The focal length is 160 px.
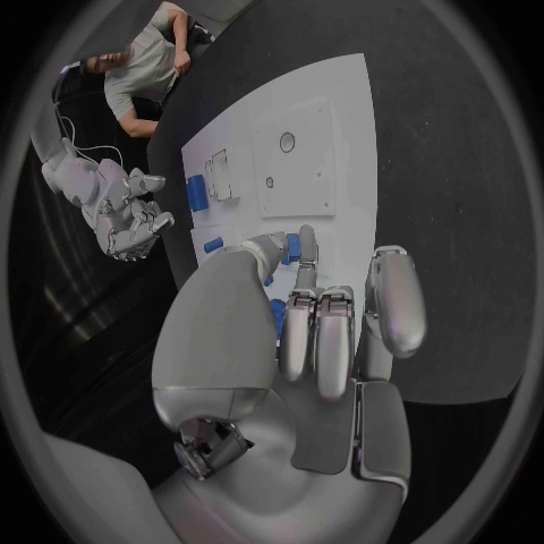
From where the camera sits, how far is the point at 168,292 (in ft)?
2.827

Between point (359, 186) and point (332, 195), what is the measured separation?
0.033 meters

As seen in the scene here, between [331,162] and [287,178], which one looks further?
[287,178]

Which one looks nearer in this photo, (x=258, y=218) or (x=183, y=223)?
(x=258, y=218)

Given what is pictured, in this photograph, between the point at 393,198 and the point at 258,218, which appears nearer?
the point at 393,198

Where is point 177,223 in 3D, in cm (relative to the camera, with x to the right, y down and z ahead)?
(-28.8, -11.6, 40.0)

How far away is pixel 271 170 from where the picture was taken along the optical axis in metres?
0.191

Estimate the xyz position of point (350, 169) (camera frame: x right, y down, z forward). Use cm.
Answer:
(8.6, -9.3, 14.6)

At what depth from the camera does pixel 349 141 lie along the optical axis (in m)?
0.136

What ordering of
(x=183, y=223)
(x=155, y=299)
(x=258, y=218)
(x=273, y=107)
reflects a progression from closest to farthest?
1. (x=273, y=107)
2. (x=258, y=218)
3. (x=183, y=223)
4. (x=155, y=299)

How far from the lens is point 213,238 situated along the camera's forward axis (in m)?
0.300

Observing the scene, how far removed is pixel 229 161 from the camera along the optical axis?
0.212 metres

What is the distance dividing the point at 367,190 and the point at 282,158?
4.24 inches

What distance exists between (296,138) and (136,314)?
3.507 feet

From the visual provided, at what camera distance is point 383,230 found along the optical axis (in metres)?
0.152

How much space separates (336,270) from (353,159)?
112 mm

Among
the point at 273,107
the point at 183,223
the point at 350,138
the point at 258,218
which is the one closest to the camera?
the point at 350,138

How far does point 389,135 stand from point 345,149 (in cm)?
5.3

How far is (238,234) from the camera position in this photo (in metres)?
0.270

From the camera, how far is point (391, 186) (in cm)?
13.2

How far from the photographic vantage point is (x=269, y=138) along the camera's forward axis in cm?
17.7

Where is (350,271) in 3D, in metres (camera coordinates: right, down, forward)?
(0.098, -0.001, 0.185)

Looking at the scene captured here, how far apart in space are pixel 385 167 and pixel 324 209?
8.3cm
